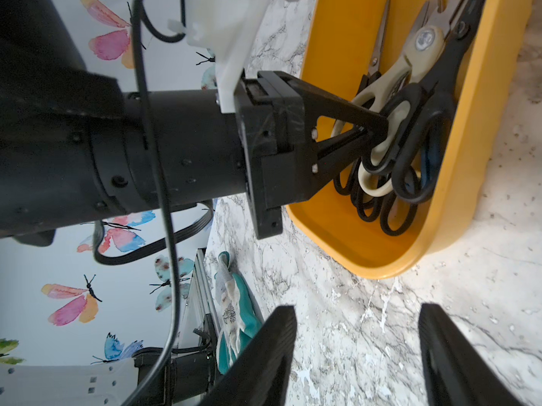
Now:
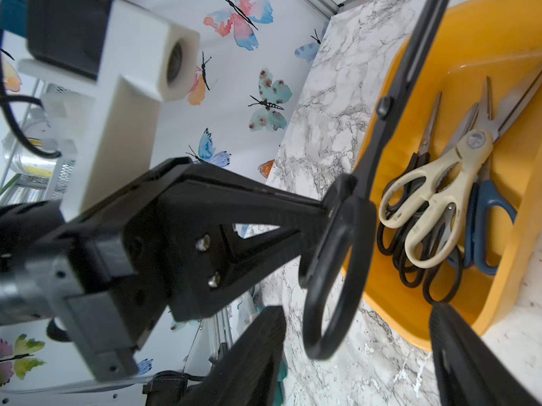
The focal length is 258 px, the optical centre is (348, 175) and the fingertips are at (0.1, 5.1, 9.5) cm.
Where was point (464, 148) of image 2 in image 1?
[413, 52]
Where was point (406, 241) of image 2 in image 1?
[359, 173]
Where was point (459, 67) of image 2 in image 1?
out of view
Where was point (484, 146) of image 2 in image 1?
[434, 45]
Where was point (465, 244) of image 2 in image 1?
[420, 164]
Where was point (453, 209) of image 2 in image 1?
[405, 126]
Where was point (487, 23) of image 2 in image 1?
out of view
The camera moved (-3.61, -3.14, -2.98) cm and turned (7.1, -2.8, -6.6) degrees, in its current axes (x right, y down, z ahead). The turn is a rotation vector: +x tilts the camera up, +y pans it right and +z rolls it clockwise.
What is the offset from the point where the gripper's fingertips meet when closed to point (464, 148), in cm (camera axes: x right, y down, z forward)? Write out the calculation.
Match in image 1: (413, 52)
Lens distortion: small, but non-square pixels can throw off triangulation
Depth by eye: about 22.7 cm
Right of the camera: about 10.2 cm
Down from the camera: about -2.2 cm
Offset = (right, down, depth) - fingertips = (10.2, -2.2, 22.7) - (0.1, 5.1, 9.5) = (10.1, -7.3, 13.2) cm
Is that point where the fingertips would close? no
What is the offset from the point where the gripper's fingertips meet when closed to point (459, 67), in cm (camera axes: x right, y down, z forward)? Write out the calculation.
Match in image 1: out of view, so can't triangulate
Depth by eye: about 27.7 cm
Right of the camera: about 11.9 cm
Down from the camera: about -10.9 cm
Offset = (right, down, depth) - fingertips = (11.9, -10.9, 27.7) - (0.1, 5.1, 9.5) = (11.8, -16.0, 18.2) cm
Is that point where the fingertips would close? no
